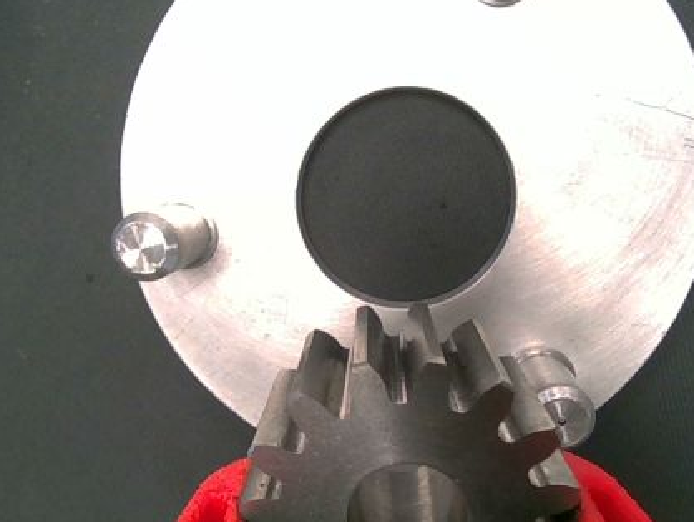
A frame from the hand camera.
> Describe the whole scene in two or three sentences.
A toothed metal gear is held at the bottom of the view between red gripper fingers. Behind it, a round silver metal plate with a large central hole and upright pins lies on a dark surface.
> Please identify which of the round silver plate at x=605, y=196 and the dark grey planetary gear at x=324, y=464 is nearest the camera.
The dark grey planetary gear
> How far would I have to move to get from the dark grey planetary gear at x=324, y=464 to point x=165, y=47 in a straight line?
110 mm
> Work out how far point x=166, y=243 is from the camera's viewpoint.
129 mm
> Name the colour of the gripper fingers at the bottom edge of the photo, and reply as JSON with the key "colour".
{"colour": "red"}
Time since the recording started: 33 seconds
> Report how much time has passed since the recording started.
33 seconds have passed since the recording started.
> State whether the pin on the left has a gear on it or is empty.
The pin on the left is empty.
